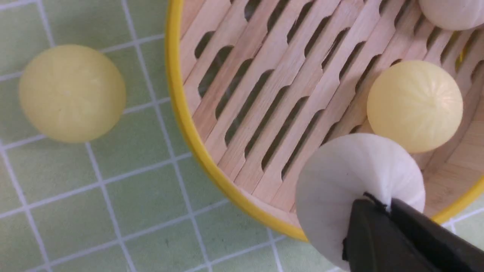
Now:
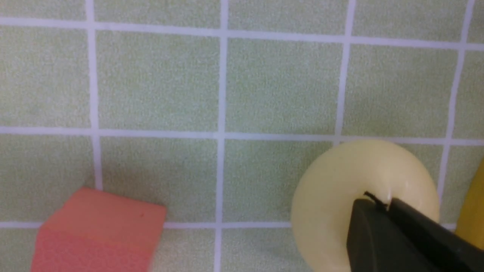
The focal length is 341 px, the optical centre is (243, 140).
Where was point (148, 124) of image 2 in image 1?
out of view
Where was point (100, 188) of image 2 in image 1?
out of view
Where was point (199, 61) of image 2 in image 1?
out of view
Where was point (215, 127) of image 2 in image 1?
out of view
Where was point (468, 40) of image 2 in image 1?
out of view
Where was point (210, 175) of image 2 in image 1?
out of view
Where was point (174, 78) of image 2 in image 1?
out of view
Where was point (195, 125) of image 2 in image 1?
out of view
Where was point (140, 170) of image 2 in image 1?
out of view
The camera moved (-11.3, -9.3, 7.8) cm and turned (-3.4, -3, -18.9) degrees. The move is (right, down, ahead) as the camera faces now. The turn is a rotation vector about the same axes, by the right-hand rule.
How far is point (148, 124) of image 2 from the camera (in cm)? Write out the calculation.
In image 1: out of view, so can't triangulate
Depth by eye ≈ 13.3 cm
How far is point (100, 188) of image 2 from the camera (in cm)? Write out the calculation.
In image 1: out of view, so can't triangulate
Depth by eye ≈ 13.7 cm
